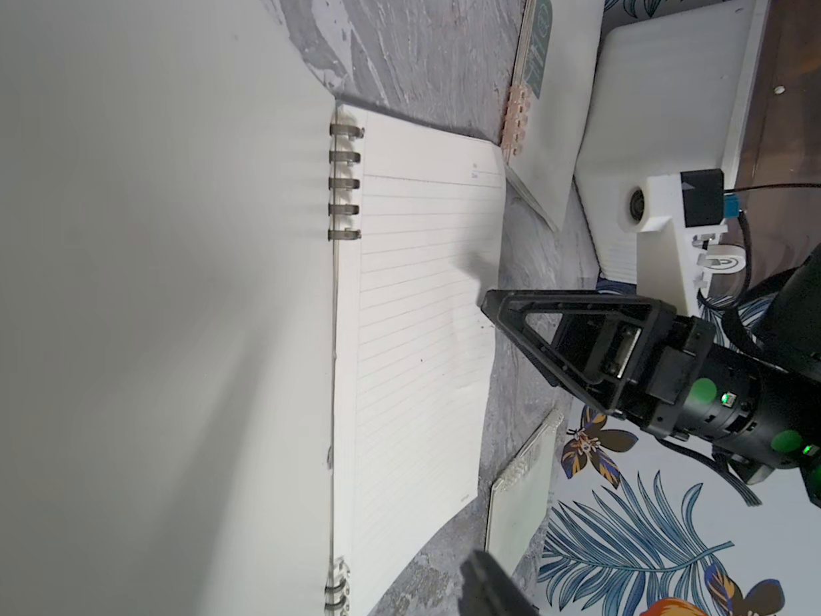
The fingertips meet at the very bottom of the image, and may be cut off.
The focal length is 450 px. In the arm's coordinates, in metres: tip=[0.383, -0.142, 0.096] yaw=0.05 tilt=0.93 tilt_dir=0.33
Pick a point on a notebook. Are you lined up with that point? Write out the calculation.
Notebook: at (413, 181)
Spot straight below the gripper: (150, 452)
Gap right in the picture ≈ 0.150 m
Gap up in the picture ≈ 0.085 m
Picture right, in the arm's axes = (cos(yaw), sin(yaw)) = (cos(0.05), sin(0.05)) = (0.999, 0.050)
Picture up, in the arm's axes = (-sin(yaw), cos(yaw)) = (-0.050, 0.999)
Move = gap right · picture right + gap up · picture up = 0.150 · (0.999, 0.050) + 0.085 · (-0.050, 0.999) = (0.146, 0.092) m
Goal = tip + move = (0.383, -0.142) + (0.146, 0.092) = (0.529, -0.050) m
Length of the move = √(0.146² + 0.092²) = 0.173 m
Lined up (within 0.02 m)? 0.173 ≥ 0.02, so no
